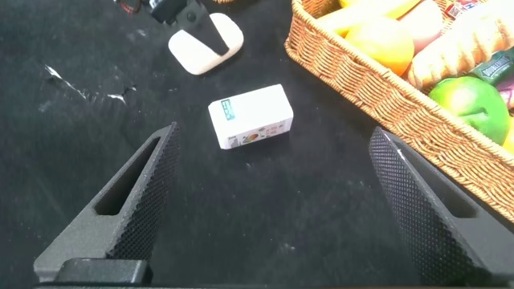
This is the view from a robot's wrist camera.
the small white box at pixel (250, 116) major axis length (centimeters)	8.1
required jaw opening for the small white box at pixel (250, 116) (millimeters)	51
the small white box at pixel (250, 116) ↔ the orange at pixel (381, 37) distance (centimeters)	15.7
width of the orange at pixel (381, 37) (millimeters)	64
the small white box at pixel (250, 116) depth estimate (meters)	0.265
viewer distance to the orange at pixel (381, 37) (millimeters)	267
